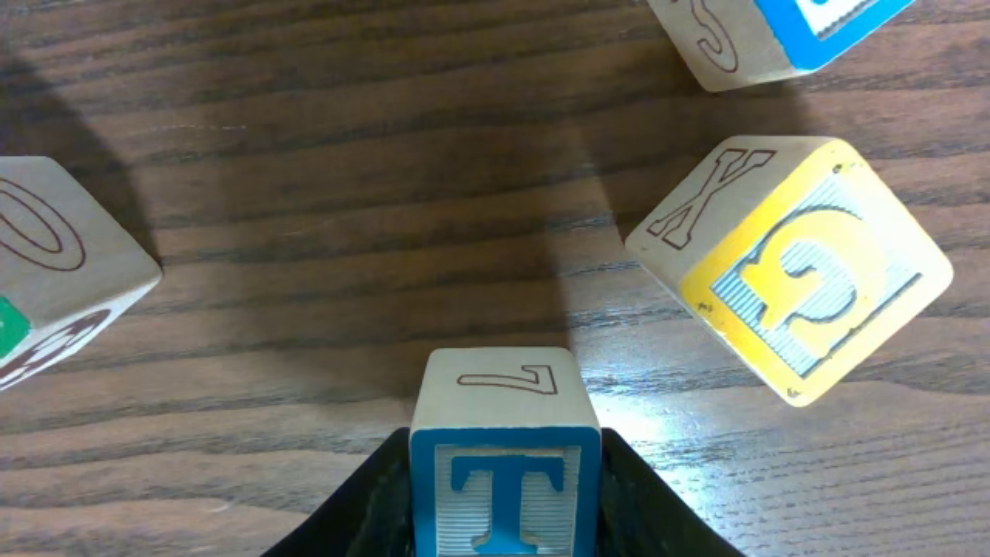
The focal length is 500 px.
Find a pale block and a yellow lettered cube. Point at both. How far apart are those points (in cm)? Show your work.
Pale block: at (506, 433), depth ≈ 7.5 cm
Yellow lettered cube: at (781, 242), depth ≈ 7.0 cm
Offset across the image ≈ 4.8 cm
Depth offset = 7.5 - 7.0 = 0.5 cm
Total distance = √(offset across the image² + depth offset²) = √(4.8² + 0.5²) = 4.8 cm
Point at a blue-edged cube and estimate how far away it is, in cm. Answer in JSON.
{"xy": [751, 41], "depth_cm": 6.8}
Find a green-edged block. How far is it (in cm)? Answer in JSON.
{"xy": [16, 325], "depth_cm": 7.1}
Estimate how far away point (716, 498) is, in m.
0.117
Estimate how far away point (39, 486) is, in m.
0.113
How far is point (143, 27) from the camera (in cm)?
8.8
